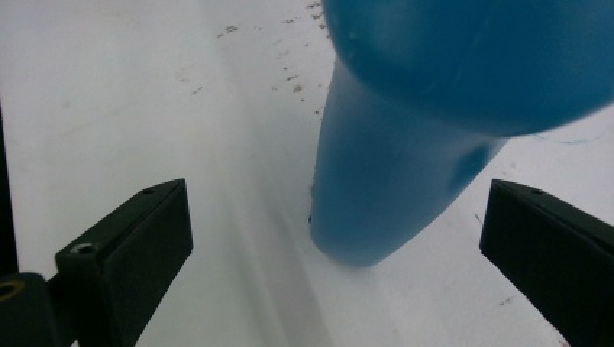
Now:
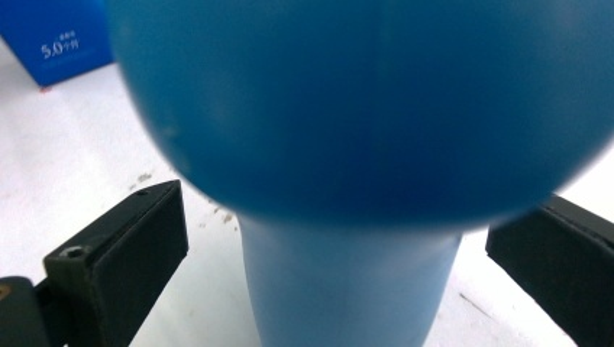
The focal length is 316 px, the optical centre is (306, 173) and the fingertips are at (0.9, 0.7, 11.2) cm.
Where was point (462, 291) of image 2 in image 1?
[477, 212]
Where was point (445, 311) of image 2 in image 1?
[456, 221]
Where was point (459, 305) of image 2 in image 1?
[471, 222]
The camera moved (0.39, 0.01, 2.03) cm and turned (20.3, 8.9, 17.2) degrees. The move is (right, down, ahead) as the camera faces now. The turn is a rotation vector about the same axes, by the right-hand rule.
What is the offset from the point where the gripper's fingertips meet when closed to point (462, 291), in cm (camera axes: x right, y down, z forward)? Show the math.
In image 1: (477, 212)
Lens distortion: small
Corrected for the turn = (477, 212) rotated by (-20.3, -8.9, -17.2) degrees = (450, 278)
Parallax in y = 278 - 291 = -13 px
Pixels from centre = 278 - 173 = 105 px
Depth = (focal length * move down - pixels from centre * move ahead) / parallax = (316 * 0.01 - 105 * 2.03) / (-13) = (3.16 - 213.15) / (-13) = -209.99 / (-13) = 16.2 cm
Right of the camera = (x - centre x) * depth / focal length = (462 - 306) * 16.2 / 316 = 8.0 cm
Down from the camera = (y - centre y) * depth / focal length = (291 - 173) * 16.2 / 316 = 6.0 cm
Offset = (right, down, depth) - fingertips = (8.0, 6.0, 16.2) - (0.9, 0.7, 11.2) = (7.1, 5.3, 5.0) cm
Between the fingers? no
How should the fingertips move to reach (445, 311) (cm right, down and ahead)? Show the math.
In image 1: (456, 221)
Lens distortion: small, but the point shifts too little to triangulate reliably
Depth by eye: about 14.9 cm
Right of the camera = (x - centre x) * depth / focal length = (445 - 306) * 14.9 / 316 = 6.6 cm
Down from the camera = (y - centre y) * depth / focal length = (311 - 173) * 14.9 / 316 = 6.5 cm
Offset = (right, down, depth) - fingertips = (6.6, 6.5, 14.9) - (0.9, 0.7, 11.2) = (5.7, 5.8, 3.7) cm
Between the fingers? no
